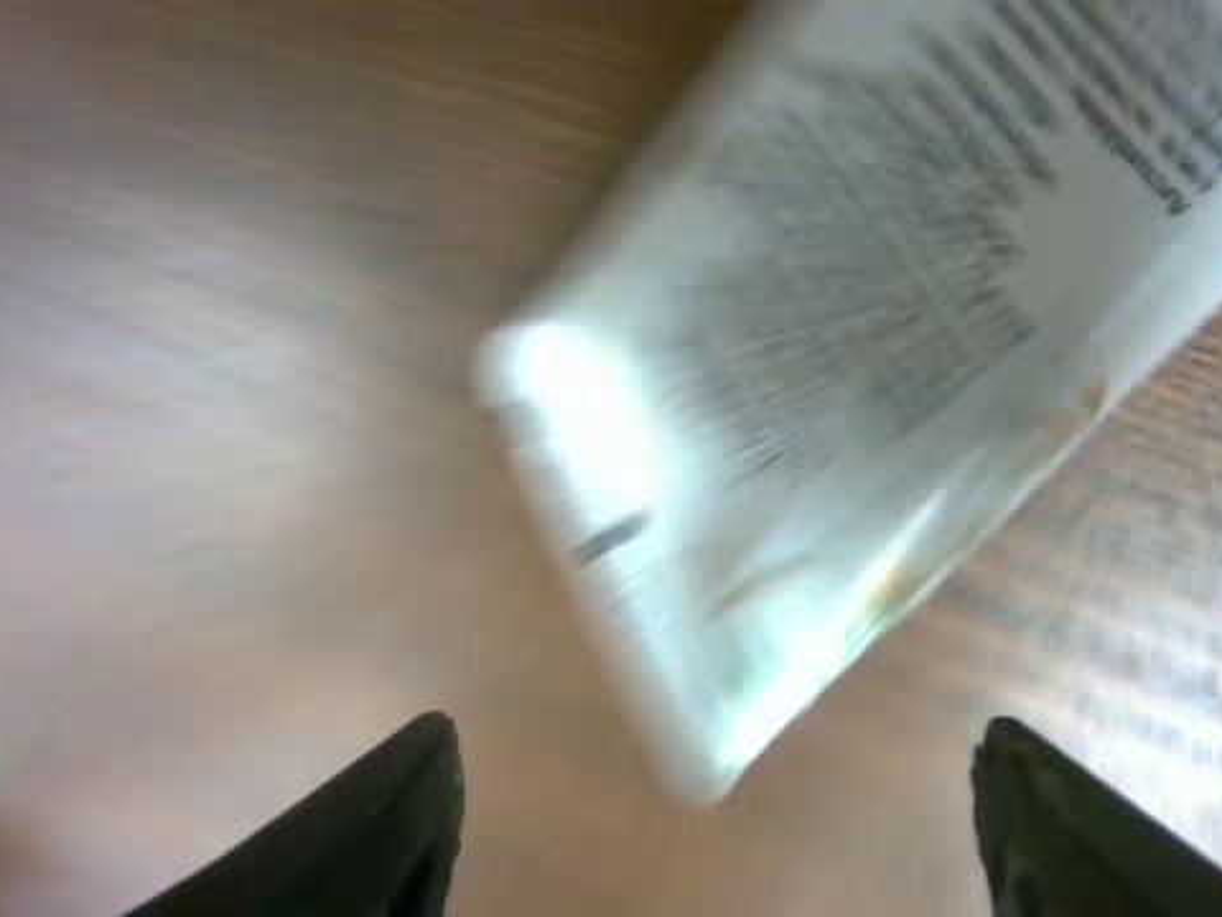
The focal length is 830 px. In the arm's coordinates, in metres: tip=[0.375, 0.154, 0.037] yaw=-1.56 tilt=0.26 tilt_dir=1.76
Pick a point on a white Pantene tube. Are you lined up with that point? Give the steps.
White Pantene tube: pixel (968, 189)
Where the gripper would land: (786, 547)
Error right in the picture ≈ 0.021 m
Error up in the picture ≈ 0.057 m
Picture right, in the arm's axes = (cos(yaw), sin(yaw)) = (cos(-1.56), sin(-1.56)) = (0.011, -1.000)
Picture up, in the arm's axes = (-sin(yaw), cos(yaw)) = (1.000, 0.011)
Move = error right · picture right + error up · picture up = 0.021 · (0.011, -1.000) + 0.057 · (1.000, 0.011) = (0.057, -0.020) m
New position = tip + move = (0.375, 0.154) + (0.057, -0.020) = (0.432, 0.134) m
Length of the move = √(0.057² + (-0.020)²) = 0.060 m
Lined up (within 0.02 m)? 0.060 ≥ 0.02, so no
